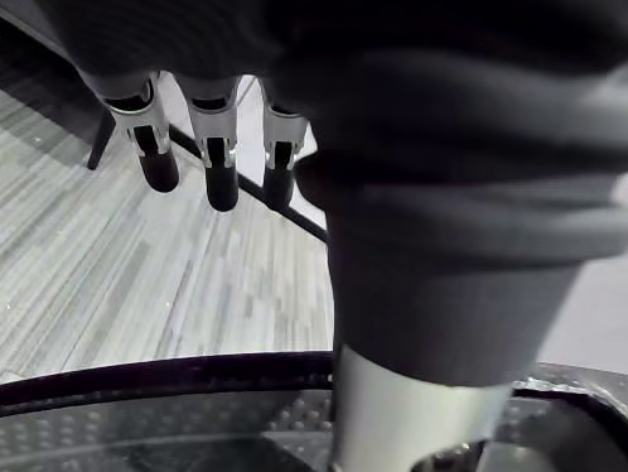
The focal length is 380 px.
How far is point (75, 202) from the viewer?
84.0 centimetres

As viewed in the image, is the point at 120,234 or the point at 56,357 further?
the point at 120,234

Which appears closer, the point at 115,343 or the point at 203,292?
the point at 115,343

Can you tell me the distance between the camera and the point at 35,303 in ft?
2.08

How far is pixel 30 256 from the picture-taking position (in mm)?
686

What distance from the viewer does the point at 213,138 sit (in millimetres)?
161

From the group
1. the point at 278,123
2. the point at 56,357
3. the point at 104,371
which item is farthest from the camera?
the point at 56,357

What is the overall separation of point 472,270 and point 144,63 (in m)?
0.07

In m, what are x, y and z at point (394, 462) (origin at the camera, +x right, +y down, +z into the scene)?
(0.015, 0.042, 0.070)

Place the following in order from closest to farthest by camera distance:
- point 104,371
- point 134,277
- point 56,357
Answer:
point 104,371 < point 56,357 < point 134,277

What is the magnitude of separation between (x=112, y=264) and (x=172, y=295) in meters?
0.14

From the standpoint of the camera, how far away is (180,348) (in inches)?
29.83

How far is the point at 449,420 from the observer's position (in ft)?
0.20

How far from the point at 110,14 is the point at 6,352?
69.1 cm

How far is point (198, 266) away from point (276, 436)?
2.990 ft

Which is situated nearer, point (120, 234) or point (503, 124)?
point (503, 124)

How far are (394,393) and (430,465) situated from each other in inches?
0.71

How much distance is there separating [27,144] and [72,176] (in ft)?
0.39

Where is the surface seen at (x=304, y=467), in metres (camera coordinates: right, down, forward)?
(-0.002, 0.054, 0.086)

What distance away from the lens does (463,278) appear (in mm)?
53

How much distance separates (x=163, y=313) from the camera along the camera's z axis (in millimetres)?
787

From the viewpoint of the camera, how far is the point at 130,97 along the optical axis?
111mm

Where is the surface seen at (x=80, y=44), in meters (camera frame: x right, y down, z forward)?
(-0.047, -0.038, 0.076)
